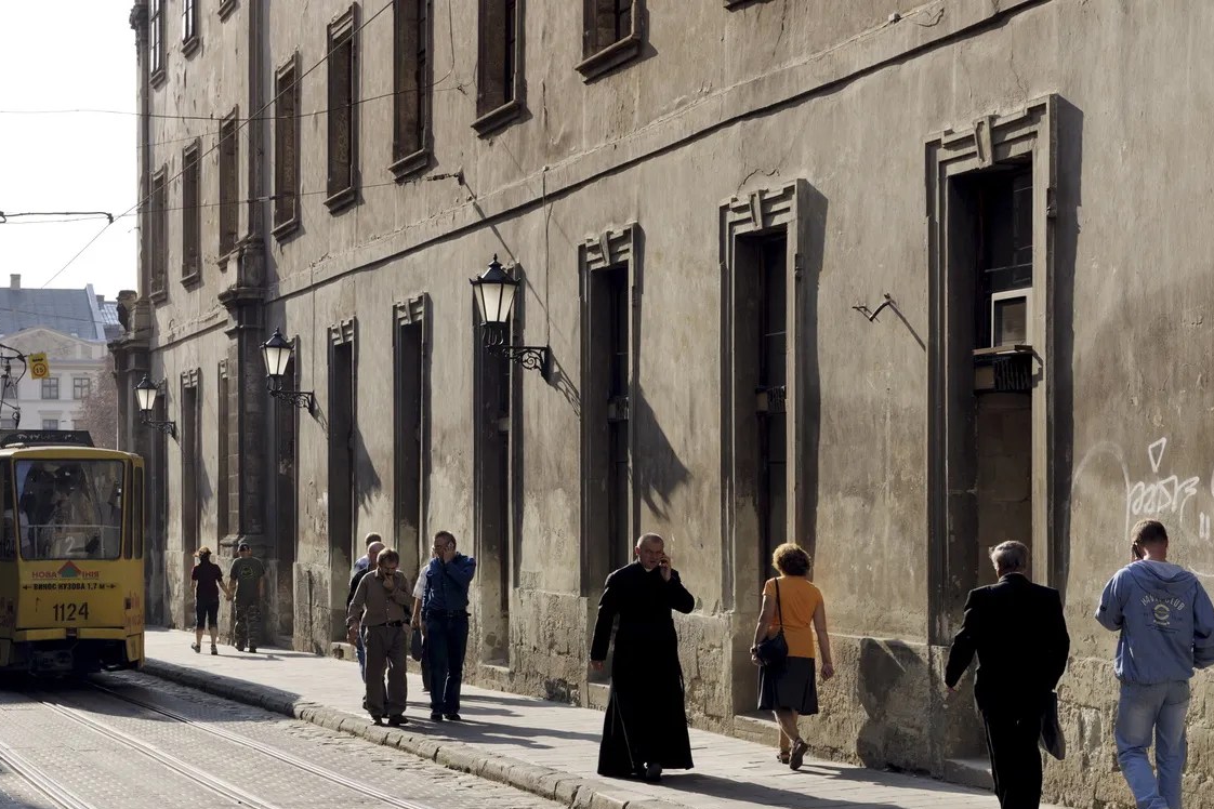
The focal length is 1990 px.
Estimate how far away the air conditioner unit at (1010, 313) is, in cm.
1261.7
